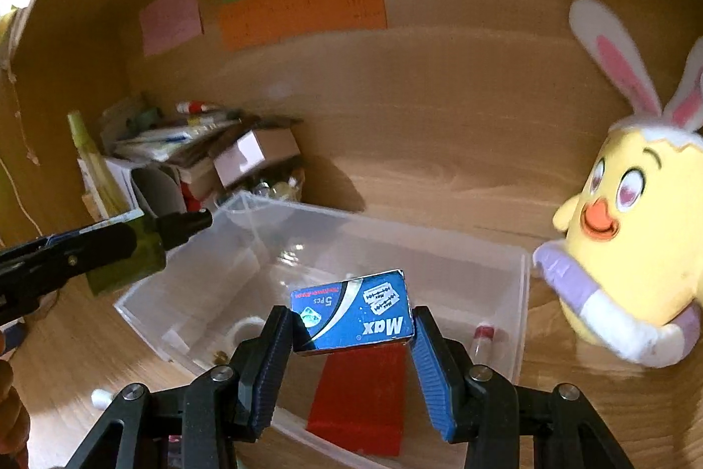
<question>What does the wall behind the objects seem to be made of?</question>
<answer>It seems to be made of wood or a wood-look panel.</answer>
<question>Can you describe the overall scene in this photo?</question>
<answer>A black gripper holds a small blue packet over a clear open container on a wooden surface. A yellow plush toy with bunny ears sits to the right, and a cluttered pile of papers and small items is at the back left. Another black device reaches in from the left side, and paper notes are stuck to the wooden wall behind.</answer>
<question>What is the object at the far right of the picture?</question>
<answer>A yellow plush chick with bunny ears</answer>
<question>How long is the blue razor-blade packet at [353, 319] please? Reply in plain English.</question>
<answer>Approximately 0.042 m.</answer>
